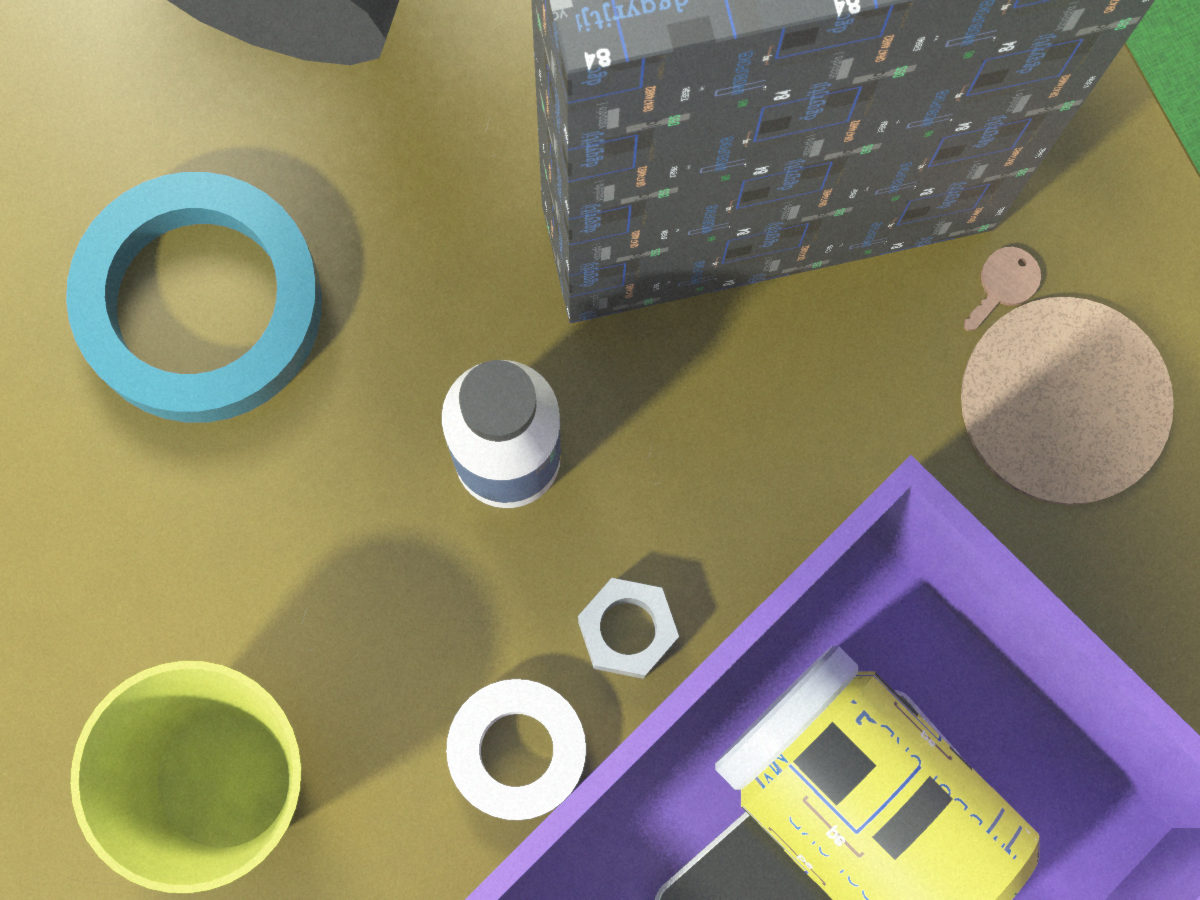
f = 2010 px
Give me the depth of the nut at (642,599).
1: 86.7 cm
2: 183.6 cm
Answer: 1: 86.7 cm
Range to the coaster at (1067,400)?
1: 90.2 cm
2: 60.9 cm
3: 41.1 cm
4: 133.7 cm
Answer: 1: 90.2 cm
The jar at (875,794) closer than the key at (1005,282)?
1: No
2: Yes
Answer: 2: Yes
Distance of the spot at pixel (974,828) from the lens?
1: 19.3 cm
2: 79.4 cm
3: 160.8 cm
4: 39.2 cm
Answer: 2: 79.4 cm
